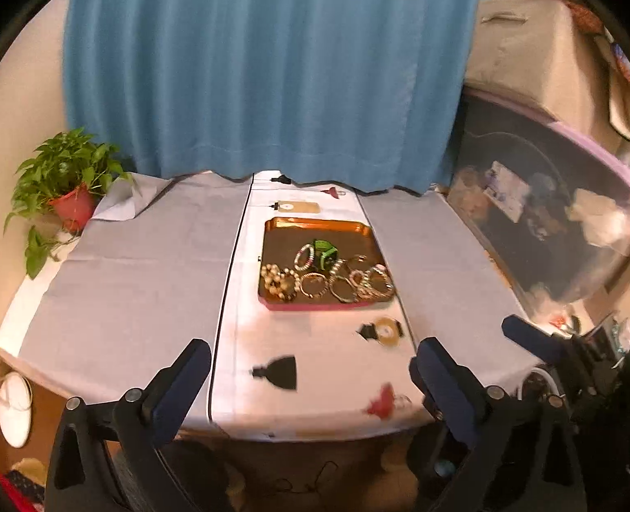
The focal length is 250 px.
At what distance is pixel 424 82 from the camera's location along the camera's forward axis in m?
0.55

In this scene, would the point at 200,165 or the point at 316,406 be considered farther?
the point at 200,165

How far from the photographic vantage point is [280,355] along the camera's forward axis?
352 mm

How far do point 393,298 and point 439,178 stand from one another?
59.0 centimetres

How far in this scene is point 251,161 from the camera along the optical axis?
2.348ft

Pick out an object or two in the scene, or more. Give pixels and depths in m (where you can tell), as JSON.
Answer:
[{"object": "orange tray", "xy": [316, 226], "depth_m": 0.605}, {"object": "pink-and-white bead bracelet", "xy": [305, 256]}, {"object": "potted plant", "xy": [71, 187]}, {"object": "green watch", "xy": [324, 250], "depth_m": 0.491}, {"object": "chunky pearl bracelet", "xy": [277, 280]}, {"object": "blue curtain", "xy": [267, 85], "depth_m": 0.577}]

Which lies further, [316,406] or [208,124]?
[208,124]

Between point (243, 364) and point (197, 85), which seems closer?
point (243, 364)

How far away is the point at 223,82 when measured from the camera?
534 millimetres

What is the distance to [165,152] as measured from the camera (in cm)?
61.4

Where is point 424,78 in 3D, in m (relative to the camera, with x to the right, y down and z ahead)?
(0.314, -0.513, 0.537)

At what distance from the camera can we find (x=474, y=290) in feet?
1.61

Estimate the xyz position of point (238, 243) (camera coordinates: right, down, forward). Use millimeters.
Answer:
(-168, -29, 534)

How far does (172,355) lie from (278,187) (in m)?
0.57

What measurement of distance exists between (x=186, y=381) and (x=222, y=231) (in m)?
0.51

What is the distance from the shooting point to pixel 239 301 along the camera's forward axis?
0.42 m

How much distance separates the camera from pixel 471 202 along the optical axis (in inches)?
26.96

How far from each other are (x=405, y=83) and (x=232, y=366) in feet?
2.45
